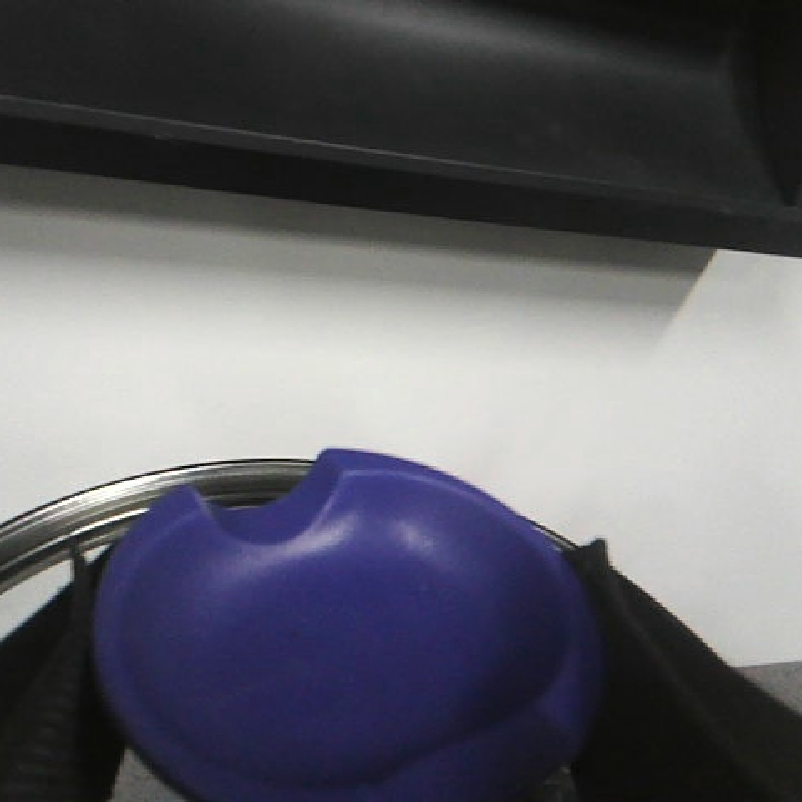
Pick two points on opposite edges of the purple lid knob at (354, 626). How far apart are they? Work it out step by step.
Actual span ≈ 5.8 cm
Opposite edges: (96, 626), (595, 626)
Span in pixels = 595 − 96 = 499 px
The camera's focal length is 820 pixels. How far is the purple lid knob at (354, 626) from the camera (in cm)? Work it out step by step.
Distance from the camera = focal length × actual span / span in pixels = 820 × 5.8 / 499 = 9.5 cm
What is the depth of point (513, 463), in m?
0.467
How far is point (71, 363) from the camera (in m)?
0.373
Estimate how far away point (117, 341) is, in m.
0.377
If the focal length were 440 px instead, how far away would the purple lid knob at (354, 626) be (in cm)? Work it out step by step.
Distance from the camera = focal length × actual span / span in pixels = 440 × 5.8 / 499 = 5.1 cm
